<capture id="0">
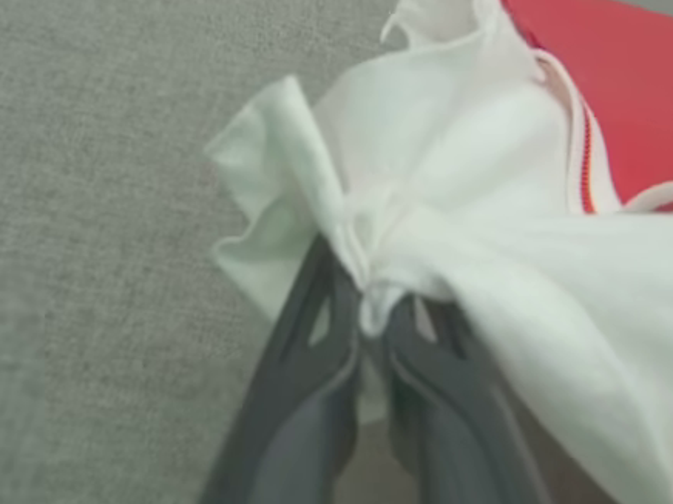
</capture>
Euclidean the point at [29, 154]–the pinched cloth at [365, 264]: 4.9 inches
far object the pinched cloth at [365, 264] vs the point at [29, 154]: the point at [29, 154]
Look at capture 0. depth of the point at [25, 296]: 6.2 inches
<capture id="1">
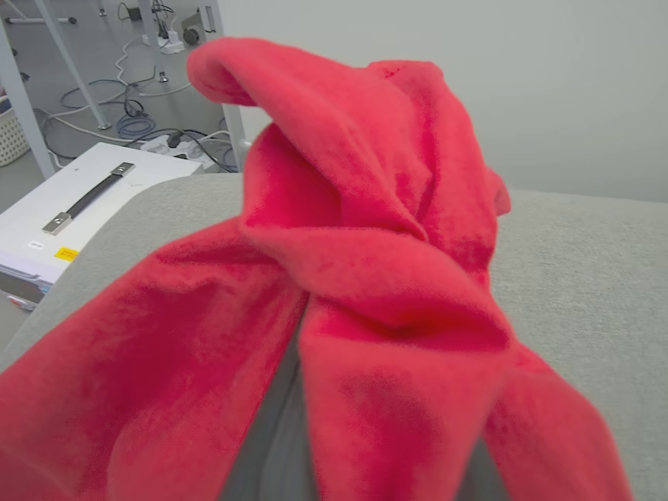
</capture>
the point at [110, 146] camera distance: 30.2 inches
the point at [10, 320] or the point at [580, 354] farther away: the point at [10, 320]
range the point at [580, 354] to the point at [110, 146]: 34.8 inches
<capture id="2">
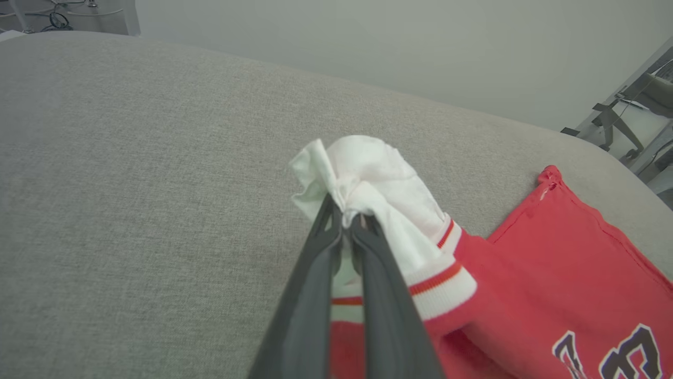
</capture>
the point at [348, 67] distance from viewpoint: 23.6 inches
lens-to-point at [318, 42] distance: 22.0 inches
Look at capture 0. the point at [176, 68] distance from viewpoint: 8.5 inches
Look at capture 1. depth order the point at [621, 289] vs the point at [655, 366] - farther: the point at [621, 289]
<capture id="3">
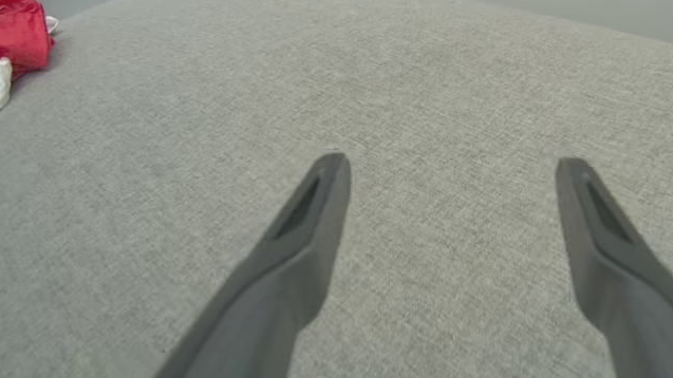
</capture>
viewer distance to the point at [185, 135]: 10.6 inches
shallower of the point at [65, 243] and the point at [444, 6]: the point at [65, 243]
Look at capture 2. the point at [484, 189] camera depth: 10.7 inches
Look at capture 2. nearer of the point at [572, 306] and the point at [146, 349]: the point at [146, 349]
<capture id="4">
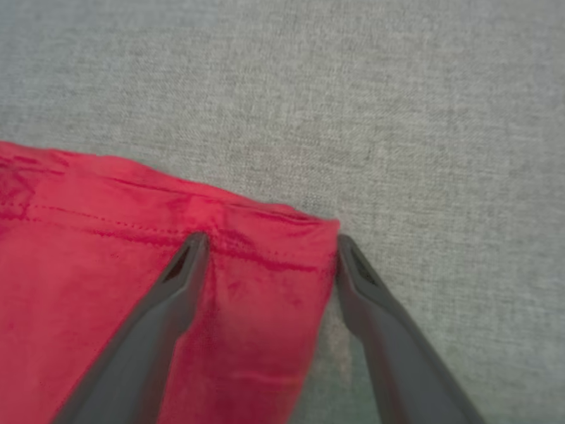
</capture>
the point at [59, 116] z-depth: 5.0 inches
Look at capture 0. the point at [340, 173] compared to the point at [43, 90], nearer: the point at [340, 173]
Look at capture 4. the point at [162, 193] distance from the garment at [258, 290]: 2.2 inches
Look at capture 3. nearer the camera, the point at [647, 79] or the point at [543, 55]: the point at [647, 79]
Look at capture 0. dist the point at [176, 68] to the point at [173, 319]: 3.4 inches
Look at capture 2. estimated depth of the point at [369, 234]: 3.1 inches
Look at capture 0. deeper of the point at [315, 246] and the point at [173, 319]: the point at [173, 319]
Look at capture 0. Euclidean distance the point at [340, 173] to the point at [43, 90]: 5.3 inches
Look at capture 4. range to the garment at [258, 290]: 4.4 inches
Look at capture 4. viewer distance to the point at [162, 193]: 4.8 inches
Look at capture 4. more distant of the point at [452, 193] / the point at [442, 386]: the point at [452, 193]
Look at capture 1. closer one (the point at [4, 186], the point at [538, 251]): the point at [538, 251]
